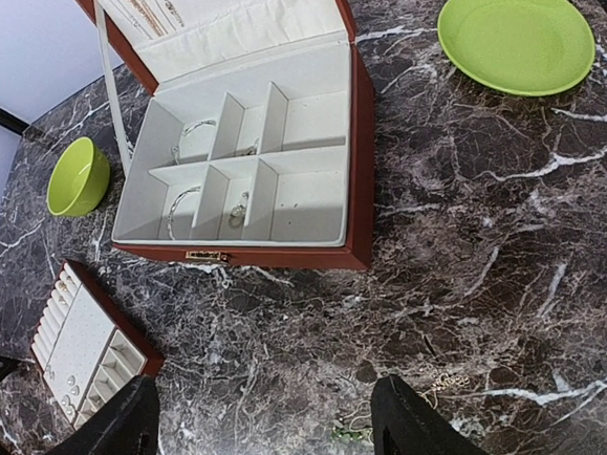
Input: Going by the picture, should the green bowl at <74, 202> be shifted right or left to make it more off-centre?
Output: Left.
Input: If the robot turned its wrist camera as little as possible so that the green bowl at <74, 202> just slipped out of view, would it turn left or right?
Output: Right.
